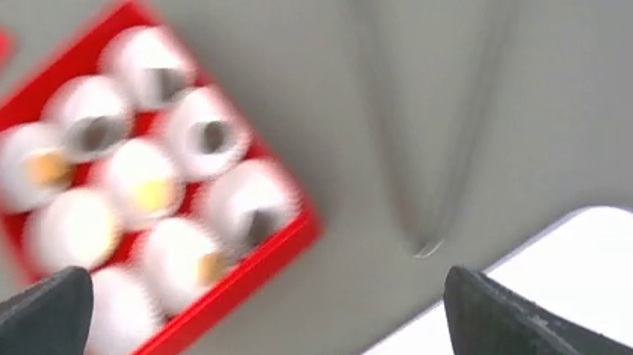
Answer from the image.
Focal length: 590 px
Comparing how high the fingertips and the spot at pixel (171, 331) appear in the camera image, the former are higher.
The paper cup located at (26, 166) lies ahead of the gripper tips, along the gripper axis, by 270mm.
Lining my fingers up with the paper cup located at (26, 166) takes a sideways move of 218mm to the left.
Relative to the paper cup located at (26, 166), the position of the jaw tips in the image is lower.
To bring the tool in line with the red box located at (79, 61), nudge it left.
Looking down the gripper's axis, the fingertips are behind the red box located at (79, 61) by 333mm.
